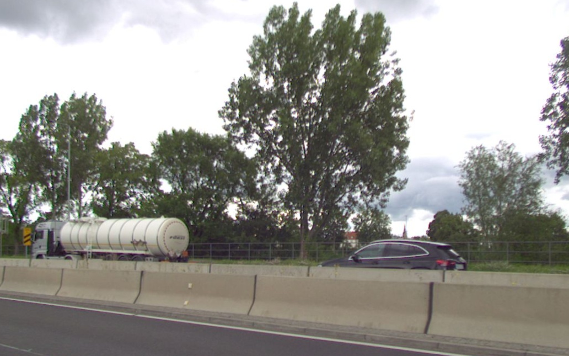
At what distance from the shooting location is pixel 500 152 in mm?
35768

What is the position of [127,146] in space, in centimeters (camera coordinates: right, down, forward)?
(-1505, -288, 5297)

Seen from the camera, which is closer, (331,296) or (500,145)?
(331,296)

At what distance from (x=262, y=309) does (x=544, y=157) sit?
82.8 ft

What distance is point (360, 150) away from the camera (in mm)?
36064

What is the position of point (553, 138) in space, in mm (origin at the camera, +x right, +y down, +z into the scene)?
(14784, -2083, 30936)

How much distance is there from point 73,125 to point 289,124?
27.8m

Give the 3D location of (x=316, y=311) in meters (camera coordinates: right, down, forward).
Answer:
(0.53, 2.18, 9.11)

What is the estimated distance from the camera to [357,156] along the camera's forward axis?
36.4m

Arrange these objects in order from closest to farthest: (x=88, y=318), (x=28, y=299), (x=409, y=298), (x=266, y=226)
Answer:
1. (x=409, y=298)
2. (x=88, y=318)
3. (x=28, y=299)
4. (x=266, y=226)

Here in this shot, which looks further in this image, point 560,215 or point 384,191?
point 384,191

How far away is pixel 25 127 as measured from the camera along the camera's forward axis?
57.0 m

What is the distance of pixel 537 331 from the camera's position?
272 inches

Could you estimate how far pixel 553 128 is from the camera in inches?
1219

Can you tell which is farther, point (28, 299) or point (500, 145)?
point (500, 145)

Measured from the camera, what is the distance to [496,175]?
35.4 meters

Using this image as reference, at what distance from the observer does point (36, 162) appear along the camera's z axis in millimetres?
56485

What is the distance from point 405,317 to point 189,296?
4867 millimetres

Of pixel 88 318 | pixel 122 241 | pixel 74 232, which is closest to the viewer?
pixel 88 318

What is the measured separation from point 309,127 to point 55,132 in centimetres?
3417

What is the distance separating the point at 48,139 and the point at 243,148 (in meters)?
25.1

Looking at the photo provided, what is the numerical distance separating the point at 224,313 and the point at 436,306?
13.1 ft

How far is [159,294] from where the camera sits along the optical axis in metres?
11.7
